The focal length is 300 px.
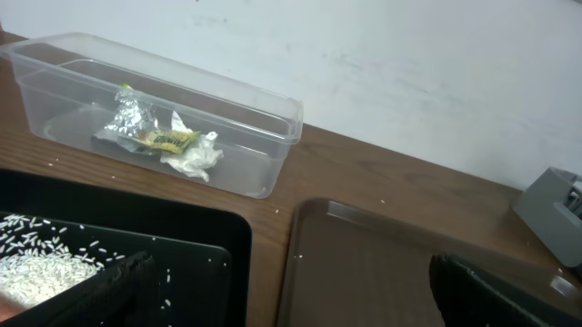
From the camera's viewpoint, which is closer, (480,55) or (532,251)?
(532,251)

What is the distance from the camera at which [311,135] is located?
58.0cm

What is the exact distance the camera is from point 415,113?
0.60m

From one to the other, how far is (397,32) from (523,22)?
217 mm

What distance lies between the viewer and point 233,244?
0.28 meters

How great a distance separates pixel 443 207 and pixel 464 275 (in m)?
0.48

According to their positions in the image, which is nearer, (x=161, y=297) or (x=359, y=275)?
(x=161, y=297)

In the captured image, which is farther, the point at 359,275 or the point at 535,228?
the point at 535,228

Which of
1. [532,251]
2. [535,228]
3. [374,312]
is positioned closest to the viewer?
[374,312]

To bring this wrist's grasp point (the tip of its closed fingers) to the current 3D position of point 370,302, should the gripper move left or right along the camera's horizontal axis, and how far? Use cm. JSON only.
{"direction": "right", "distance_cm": 7.8}

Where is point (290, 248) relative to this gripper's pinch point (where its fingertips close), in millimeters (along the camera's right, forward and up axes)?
(-2, 215, -55)

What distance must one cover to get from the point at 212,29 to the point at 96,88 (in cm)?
29.8

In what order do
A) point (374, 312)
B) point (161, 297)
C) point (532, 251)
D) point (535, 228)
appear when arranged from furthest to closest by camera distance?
point (535, 228) → point (532, 251) → point (374, 312) → point (161, 297)

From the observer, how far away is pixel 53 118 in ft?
1.07

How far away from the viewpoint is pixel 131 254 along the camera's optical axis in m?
0.25

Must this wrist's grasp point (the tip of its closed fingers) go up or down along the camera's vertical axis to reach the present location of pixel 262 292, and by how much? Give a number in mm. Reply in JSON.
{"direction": "down", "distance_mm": 82}

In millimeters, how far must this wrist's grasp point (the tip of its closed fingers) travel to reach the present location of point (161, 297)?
186

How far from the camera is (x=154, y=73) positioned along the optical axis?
0.42 m

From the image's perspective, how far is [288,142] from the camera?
12.67 inches

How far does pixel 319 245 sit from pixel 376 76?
37.4 centimetres

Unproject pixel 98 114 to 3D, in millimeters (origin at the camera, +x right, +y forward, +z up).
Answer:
(-212, 319, 54)

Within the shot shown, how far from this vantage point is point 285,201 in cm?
38.6

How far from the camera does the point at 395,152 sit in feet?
2.10

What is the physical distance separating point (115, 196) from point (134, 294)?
0.21m

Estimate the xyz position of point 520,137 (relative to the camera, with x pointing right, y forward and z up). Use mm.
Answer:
(482, 620, 57)

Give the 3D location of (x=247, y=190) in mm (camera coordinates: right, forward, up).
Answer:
(-57, 366, -32)

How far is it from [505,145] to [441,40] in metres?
0.28
